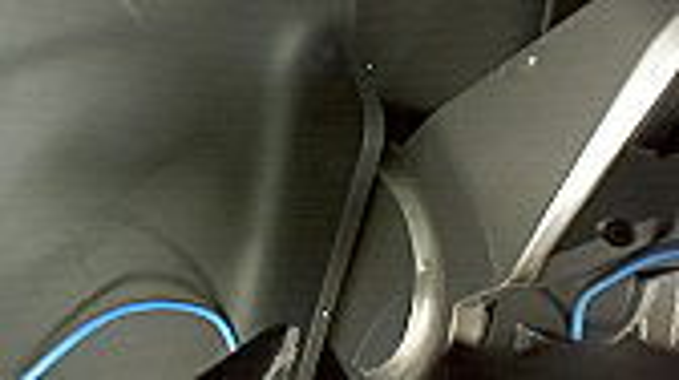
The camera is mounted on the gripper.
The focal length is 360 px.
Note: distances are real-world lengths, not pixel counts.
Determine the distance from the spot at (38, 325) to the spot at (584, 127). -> 9.1 inches
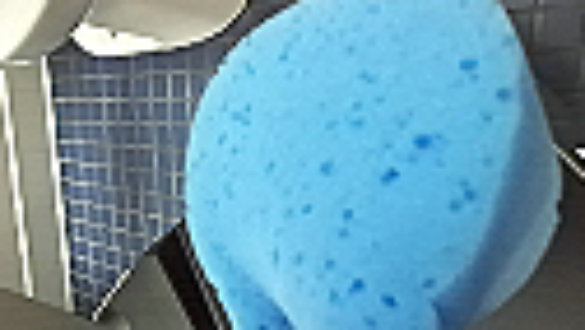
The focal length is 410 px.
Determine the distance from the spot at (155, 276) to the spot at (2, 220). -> 27.7 inches
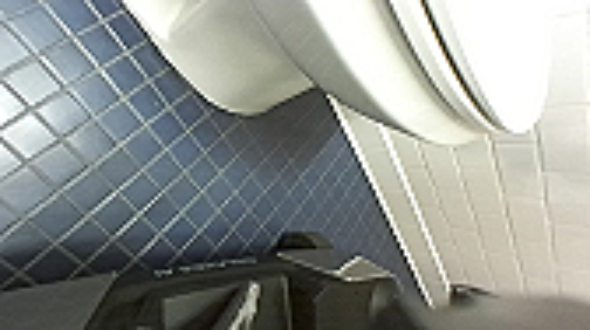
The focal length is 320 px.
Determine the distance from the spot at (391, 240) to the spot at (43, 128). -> 38.2 inches
